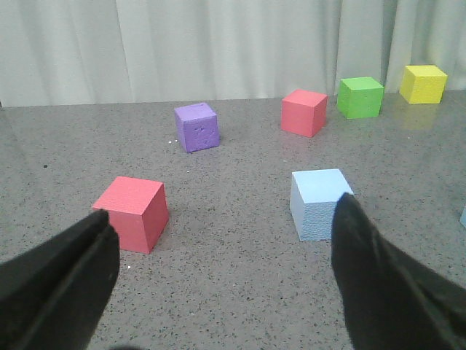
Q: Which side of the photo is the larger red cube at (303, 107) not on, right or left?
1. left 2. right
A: 1.
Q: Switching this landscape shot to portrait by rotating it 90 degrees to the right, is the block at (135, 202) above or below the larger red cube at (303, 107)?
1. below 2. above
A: 2.
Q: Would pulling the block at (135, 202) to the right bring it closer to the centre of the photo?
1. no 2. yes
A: 2.
